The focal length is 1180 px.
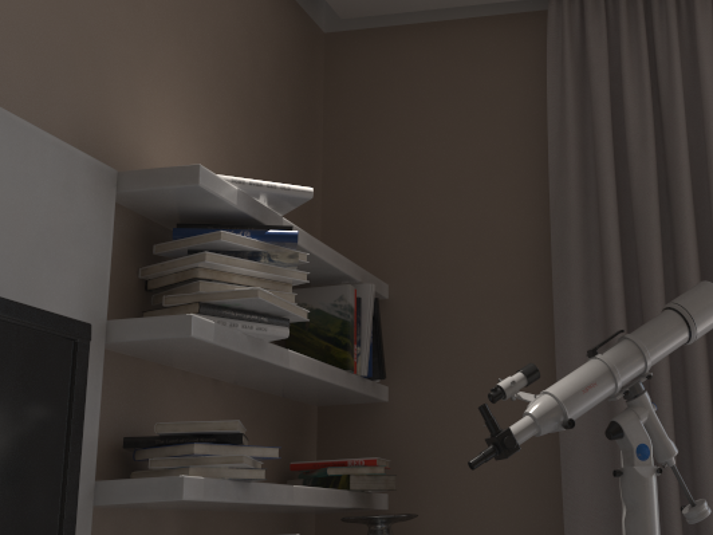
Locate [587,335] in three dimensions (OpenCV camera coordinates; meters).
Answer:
(0.69, 0.21, 3.55)

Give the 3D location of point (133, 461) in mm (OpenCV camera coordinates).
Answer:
(-476, 423, 2812)

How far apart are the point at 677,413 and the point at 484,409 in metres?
0.98

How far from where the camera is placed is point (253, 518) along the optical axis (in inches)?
133

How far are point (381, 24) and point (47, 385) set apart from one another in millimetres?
2261

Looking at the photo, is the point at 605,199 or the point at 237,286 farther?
the point at 605,199

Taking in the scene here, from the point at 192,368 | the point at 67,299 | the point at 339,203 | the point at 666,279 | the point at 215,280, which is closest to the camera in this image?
the point at 67,299

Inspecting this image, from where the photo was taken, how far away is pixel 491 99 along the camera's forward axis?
392cm

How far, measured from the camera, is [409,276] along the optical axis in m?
3.88

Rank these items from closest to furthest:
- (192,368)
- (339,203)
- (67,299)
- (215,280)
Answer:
(67,299), (215,280), (192,368), (339,203)

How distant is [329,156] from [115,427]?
1.55 meters

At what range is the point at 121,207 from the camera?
2.82 m

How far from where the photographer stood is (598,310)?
3570 millimetres

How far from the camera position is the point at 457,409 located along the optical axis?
3.73 m

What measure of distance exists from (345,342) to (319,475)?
14.8 inches

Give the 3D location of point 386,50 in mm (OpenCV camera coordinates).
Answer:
(99, -744, 4079)

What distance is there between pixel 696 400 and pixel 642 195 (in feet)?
2.13

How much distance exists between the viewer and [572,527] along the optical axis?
3.42 m

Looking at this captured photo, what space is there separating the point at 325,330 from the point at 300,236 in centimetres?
41

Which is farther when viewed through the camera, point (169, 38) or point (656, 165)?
point (656, 165)

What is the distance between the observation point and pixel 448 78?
3981mm

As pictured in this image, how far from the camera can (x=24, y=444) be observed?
2.12 metres

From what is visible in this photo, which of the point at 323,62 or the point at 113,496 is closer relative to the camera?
the point at 113,496
